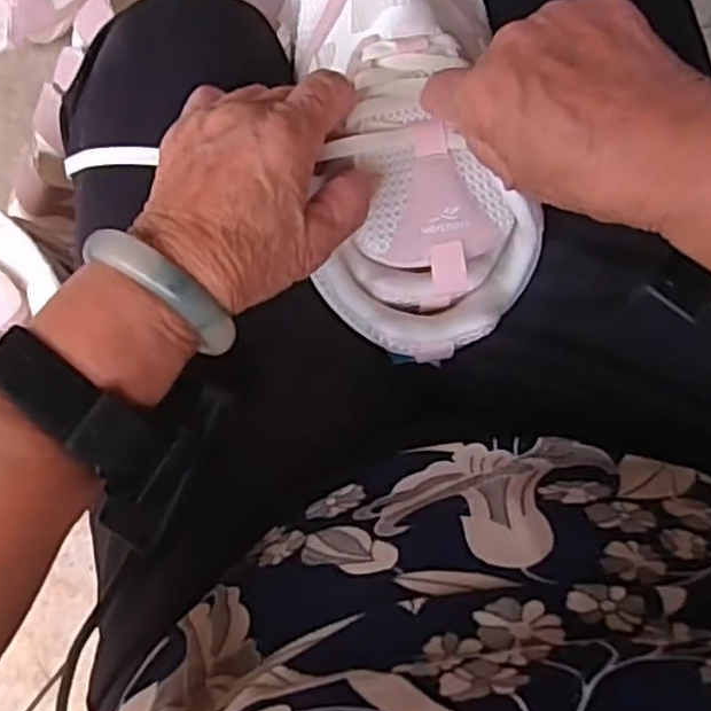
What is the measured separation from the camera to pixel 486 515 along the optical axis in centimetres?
29.0

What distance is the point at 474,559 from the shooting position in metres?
0.276

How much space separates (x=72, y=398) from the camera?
254 mm

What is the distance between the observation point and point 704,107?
0.253m

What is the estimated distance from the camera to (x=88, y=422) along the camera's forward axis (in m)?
0.249

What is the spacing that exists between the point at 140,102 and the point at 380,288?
14.7 cm

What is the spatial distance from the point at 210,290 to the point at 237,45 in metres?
0.171

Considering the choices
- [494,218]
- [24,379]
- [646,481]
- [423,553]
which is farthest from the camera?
[494,218]

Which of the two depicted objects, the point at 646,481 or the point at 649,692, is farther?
the point at 646,481

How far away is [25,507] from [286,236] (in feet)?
0.423

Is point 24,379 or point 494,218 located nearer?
point 24,379

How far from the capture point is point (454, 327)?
37.0 cm

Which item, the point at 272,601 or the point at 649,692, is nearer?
the point at 649,692

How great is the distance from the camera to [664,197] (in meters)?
0.256

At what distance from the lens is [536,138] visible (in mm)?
270

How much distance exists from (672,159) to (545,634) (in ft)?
0.512

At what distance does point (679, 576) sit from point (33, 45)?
65.3cm

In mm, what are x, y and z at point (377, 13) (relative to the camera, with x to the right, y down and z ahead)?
(10, -160, 346)

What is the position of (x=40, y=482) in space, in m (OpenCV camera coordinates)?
(-0.103, 0.040, 0.252)

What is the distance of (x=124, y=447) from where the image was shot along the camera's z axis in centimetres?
26.8

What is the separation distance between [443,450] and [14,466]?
166 millimetres

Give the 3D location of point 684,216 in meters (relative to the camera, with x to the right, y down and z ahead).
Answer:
(0.107, -0.046, 0.253)

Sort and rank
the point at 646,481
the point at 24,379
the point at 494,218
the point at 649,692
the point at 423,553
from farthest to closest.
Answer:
1. the point at 494,218
2. the point at 646,481
3. the point at 423,553
4. the point at 24,379
5. the point at 649,692
